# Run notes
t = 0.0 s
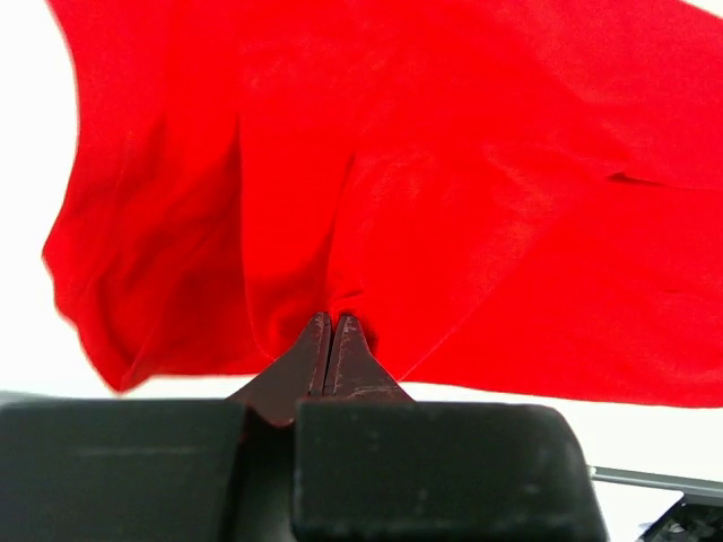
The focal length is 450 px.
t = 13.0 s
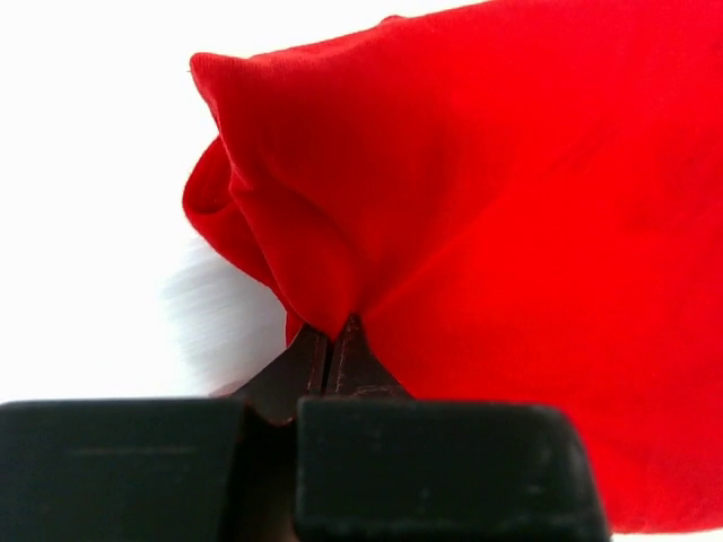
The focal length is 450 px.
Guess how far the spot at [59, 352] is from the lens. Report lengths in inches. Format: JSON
{"estimate_in": 5.7}
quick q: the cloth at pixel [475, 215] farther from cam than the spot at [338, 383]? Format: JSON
{"estimate": true}
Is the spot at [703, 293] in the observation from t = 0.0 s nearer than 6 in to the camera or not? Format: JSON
{"estimate": false}
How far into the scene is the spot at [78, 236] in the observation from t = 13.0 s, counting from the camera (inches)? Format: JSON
{"estimate_in": 5.3}
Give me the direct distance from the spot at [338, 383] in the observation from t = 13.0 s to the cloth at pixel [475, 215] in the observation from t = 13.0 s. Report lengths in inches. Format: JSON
{"estimate_in": 3.3}
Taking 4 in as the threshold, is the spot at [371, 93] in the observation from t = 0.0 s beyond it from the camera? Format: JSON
{"estimate": true}
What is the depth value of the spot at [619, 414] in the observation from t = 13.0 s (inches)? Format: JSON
{"estimate_in": 6.5}
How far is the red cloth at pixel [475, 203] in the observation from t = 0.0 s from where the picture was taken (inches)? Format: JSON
{"estimate_in": 9.3}
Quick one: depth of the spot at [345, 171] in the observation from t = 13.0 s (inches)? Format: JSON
{"estimate_in": 5.1}
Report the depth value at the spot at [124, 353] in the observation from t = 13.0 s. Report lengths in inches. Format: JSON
{"estimate_in": 5.9}
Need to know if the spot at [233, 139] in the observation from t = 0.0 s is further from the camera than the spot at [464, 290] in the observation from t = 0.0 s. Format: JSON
{"estimate": false}
